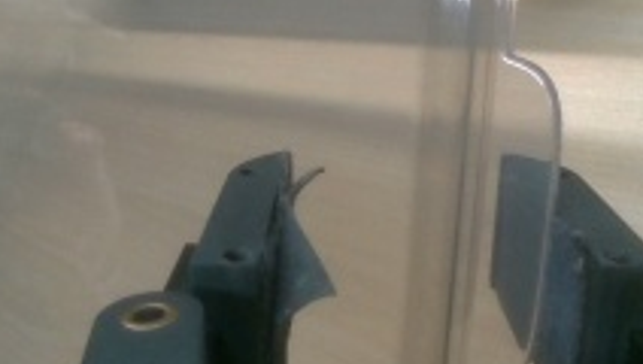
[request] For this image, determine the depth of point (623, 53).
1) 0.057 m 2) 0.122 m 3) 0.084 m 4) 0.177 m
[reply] 4)
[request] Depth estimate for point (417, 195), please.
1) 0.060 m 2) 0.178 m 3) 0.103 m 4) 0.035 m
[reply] 2)
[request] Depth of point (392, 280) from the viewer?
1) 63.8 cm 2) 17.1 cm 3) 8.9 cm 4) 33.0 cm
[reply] 2)
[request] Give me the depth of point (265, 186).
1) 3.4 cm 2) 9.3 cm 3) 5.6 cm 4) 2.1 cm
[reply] 2)
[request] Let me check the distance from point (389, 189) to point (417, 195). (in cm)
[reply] 0.9 cm.
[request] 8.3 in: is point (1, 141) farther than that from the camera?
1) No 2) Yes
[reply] 2)
